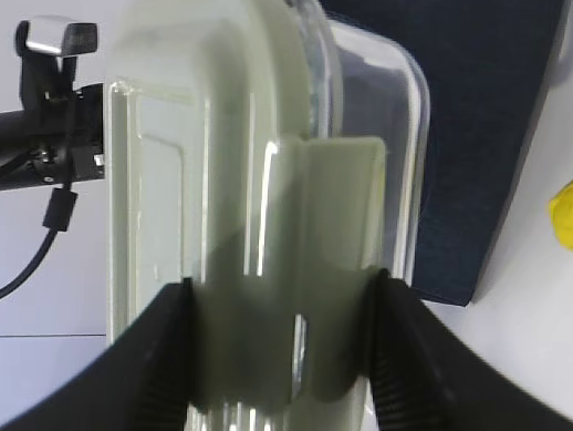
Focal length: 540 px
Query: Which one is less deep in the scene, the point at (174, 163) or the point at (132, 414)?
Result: Between the point at (132, 414) and the point at (174, 163), the nearer to the camera turns out to be the point at (132, 414).
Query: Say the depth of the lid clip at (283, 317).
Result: The distance from the camera to the lid clip at (283, 317) is 10.0 cm.
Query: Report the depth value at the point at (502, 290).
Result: In this image, the depth of the point at (502, 290) is roughly 36.7 cm.
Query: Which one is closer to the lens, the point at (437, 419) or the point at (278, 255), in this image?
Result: Between the point at (278, 255) and the point at (437, 419), the nearer to the camera turns out to be the point at (437, 419).
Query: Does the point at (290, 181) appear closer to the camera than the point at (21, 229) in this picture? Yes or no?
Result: yes
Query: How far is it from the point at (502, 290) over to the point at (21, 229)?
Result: Taking depth into account, the point at (502, 290) and the point at (21, 229) are 67.0 cm apart.
